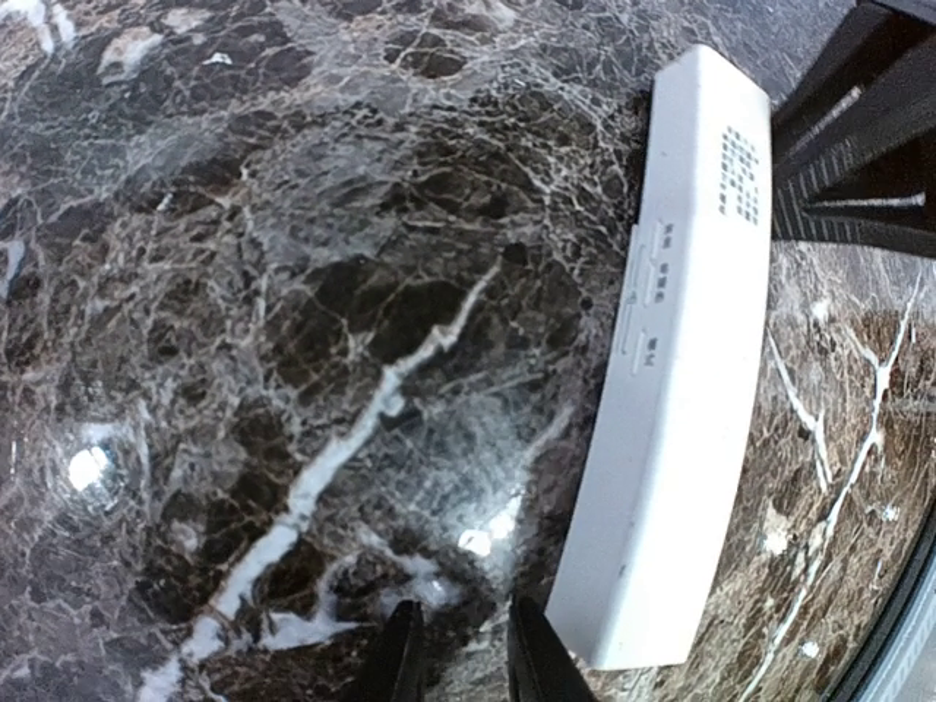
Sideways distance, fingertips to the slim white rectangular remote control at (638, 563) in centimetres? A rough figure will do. 3 centimetres to the right or so.
